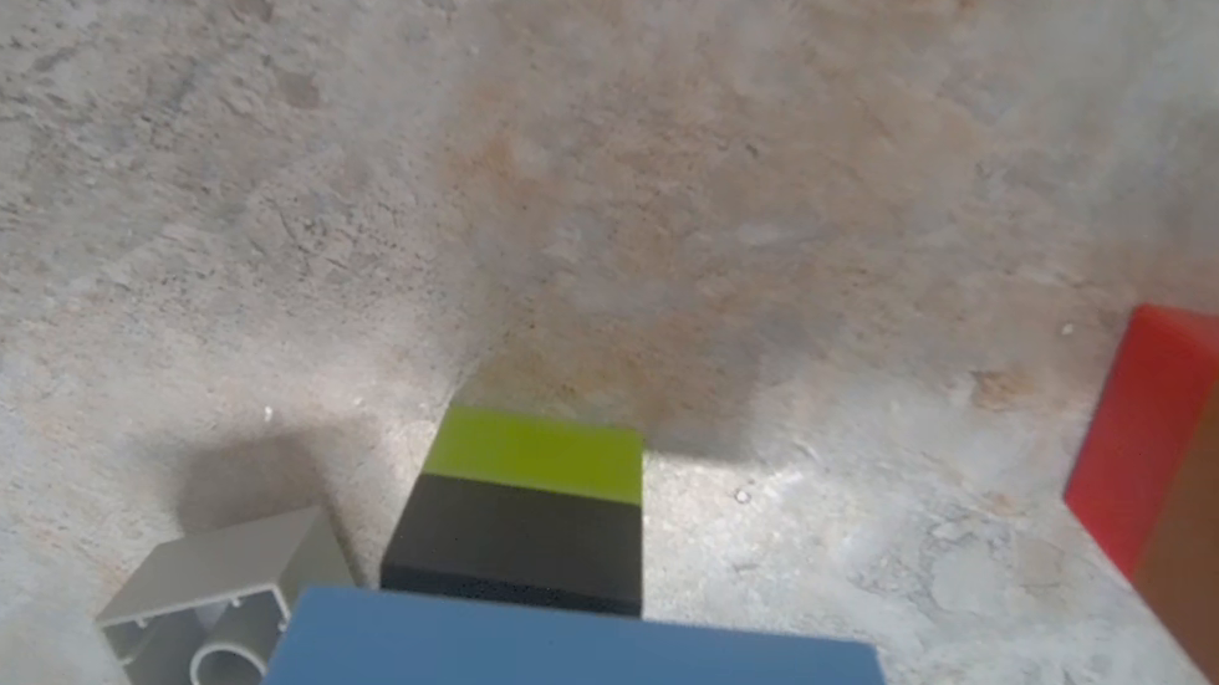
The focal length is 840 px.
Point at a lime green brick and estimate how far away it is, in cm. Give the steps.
Location: (491, 444)
Endpoints: (436, 438), (641, 468)
Span in the image = √((641 - 436)² + (468 - 438)²) = 207 px
Real span ≈ 3.2 cm
Depth = focal length · real span / span in the image = 840 · 3.2 / 207 = 13.0 cm
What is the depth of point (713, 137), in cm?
12.2
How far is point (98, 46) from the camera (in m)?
0.13
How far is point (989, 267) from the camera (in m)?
0.12
